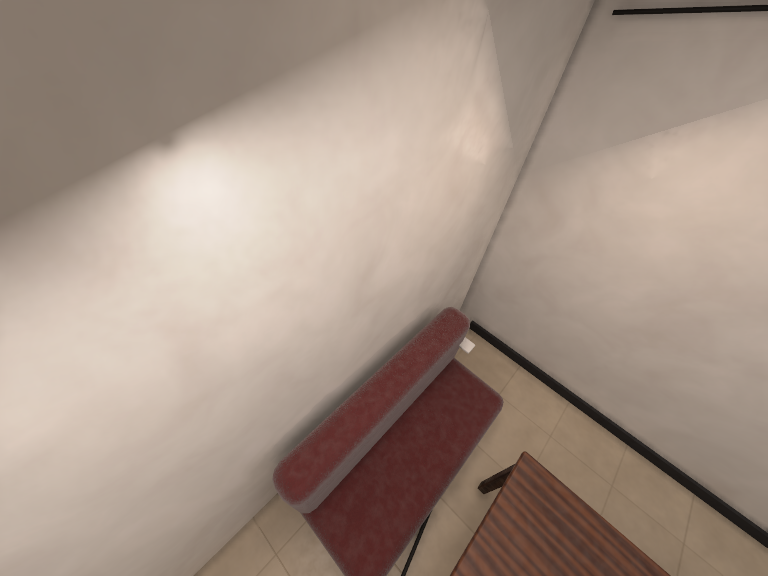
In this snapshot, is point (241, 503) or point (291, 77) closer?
point (291, 77)

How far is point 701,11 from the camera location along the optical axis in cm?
107.5

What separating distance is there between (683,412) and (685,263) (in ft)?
3.466

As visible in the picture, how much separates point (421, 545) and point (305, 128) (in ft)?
7.487

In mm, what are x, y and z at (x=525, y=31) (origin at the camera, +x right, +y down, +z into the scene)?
(475, -860, 1024)

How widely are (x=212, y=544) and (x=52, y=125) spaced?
2.078 m

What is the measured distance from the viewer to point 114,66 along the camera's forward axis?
388mm

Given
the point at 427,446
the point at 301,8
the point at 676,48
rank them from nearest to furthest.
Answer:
the point at 301,8
the point at 676,48
the point at 427,446

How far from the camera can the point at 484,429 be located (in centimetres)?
207.3

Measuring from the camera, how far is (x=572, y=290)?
6.583 ft

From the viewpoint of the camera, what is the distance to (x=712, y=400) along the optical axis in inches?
69.19

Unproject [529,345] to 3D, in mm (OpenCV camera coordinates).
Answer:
(1203, 475, 2524)

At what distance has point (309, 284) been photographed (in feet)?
3.114

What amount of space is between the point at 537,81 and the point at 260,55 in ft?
4.220

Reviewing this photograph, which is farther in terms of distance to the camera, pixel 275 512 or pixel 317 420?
pixel 275 512

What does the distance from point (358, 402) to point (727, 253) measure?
1.863m

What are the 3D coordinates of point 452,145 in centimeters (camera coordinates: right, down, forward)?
(24.7, -51.3, 109.9)

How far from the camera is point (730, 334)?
1537 millimetres

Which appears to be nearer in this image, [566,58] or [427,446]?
[566,58]

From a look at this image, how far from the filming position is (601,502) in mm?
2062

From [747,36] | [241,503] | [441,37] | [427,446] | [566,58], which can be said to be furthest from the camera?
[427,446]

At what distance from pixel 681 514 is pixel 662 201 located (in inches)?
83.87

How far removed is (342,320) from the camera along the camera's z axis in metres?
1.252
